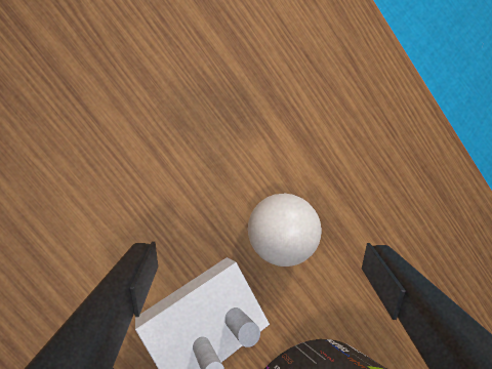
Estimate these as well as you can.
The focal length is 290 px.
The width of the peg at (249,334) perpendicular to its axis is 1.2 centimetres.
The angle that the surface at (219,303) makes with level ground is 0°.
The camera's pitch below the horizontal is 68°.
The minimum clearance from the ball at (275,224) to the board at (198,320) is 1.3 centimetres.
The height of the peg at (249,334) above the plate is 2.2 centimetres.
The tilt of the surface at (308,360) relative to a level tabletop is 89°.
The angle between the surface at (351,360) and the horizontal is 89°.
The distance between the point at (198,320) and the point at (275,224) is 6.6 centimetres.
